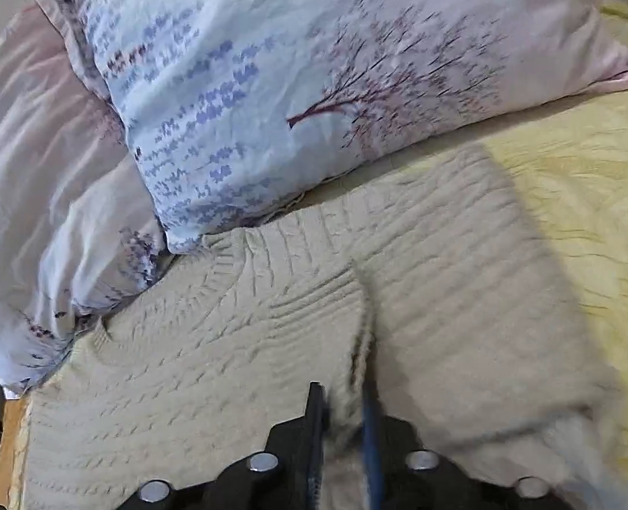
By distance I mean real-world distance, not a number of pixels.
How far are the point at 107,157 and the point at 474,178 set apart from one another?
0.305 m

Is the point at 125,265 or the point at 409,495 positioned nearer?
the point at 409,495

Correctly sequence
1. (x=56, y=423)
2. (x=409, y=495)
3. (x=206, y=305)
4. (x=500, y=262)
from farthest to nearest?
(x=56, y=423) > (x=206, y=305) > (x=500, y=262) > (x=409, y=495)

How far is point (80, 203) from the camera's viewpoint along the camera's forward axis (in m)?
0.292

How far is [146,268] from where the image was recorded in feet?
1.041

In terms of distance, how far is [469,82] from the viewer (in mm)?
183

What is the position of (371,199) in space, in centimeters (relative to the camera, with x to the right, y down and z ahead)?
(3.3, -3.3, 20.6)

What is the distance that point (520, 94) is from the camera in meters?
0.186

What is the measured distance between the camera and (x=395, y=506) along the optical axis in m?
0.062

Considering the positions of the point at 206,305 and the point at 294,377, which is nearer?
the point at 294,377

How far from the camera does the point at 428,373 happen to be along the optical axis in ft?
0.395

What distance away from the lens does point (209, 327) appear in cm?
21.8

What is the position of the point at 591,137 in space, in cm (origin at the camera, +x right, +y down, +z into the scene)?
(16.5, -7.9, 16.1)

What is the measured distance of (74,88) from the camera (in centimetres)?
25.3

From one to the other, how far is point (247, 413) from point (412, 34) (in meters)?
0.221

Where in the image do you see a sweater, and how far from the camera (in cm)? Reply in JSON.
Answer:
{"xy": [488, 304], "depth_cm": 12.1}

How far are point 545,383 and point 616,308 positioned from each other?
5.4cm

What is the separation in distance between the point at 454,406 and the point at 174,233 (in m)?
0.255
